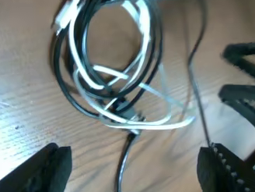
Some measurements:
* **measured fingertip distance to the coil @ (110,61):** 6 inches
